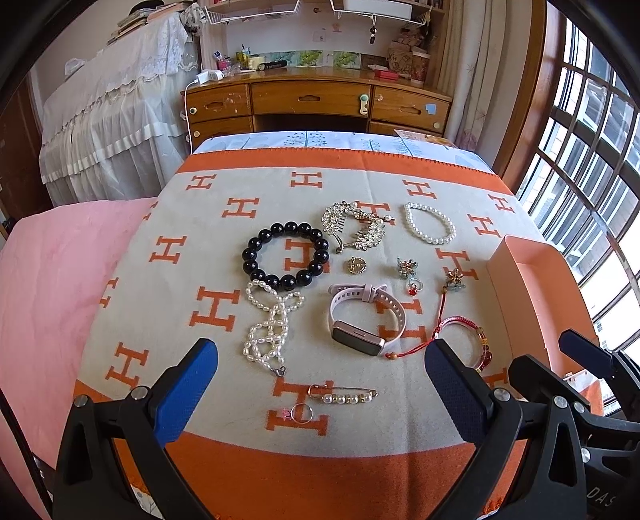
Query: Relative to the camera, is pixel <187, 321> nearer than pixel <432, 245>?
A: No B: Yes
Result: B: Yes
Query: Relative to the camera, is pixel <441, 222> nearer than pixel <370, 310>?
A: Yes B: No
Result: B: No
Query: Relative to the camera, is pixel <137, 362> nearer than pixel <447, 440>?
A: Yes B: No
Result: B: No
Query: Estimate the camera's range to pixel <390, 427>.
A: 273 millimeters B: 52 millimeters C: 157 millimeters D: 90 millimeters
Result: C: 157 millimeters
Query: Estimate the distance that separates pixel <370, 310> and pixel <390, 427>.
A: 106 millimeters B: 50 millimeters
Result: A: 106 millimeters
